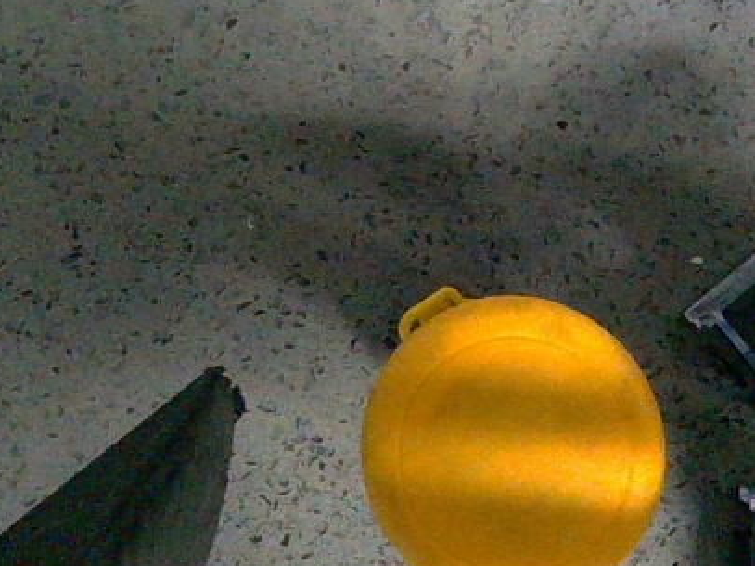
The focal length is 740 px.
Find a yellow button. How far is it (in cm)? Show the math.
Pixel: (512, 433)
Endpoints: (371, 396), (654, 509)
Size in the image = √((654 − 371)² + (509 − 396)²) = 305 px
Actual size ≈ 3.8 cm
Distance = focal length × actual size ÷ size in the image = 740 × 3.8 ÷ 305 = 9.2 cm
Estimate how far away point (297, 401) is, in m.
0.167
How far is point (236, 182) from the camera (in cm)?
17.4
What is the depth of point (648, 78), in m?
0.176
